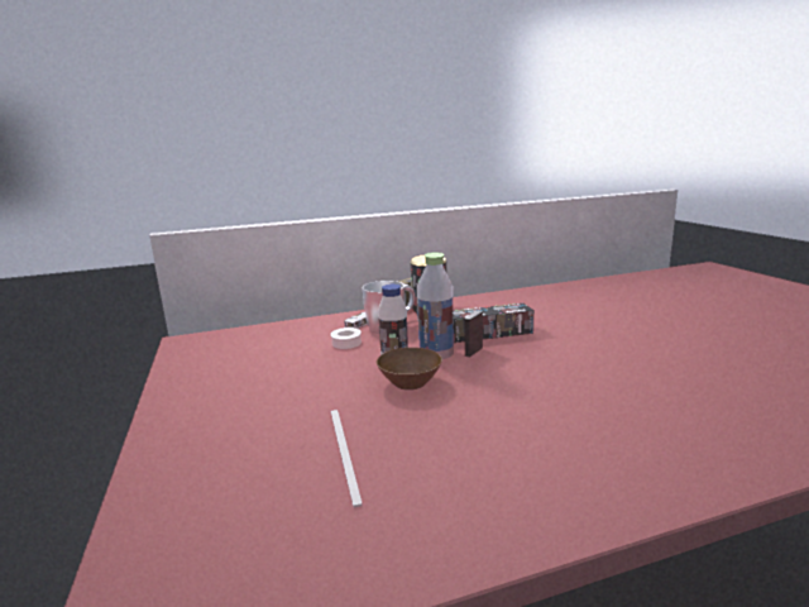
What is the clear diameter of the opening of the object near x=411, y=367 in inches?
4

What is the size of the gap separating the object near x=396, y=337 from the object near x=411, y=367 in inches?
1

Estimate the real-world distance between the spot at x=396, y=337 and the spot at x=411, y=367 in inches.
2

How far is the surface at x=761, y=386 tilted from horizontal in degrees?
0

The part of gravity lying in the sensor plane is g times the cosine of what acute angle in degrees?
18

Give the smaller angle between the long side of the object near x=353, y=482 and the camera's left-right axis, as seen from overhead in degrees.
76

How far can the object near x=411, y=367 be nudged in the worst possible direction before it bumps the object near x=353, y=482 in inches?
3

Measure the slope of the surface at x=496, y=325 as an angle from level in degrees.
90

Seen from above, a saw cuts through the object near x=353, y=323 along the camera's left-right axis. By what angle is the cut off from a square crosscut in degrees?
37

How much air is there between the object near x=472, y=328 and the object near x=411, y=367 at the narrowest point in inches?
3

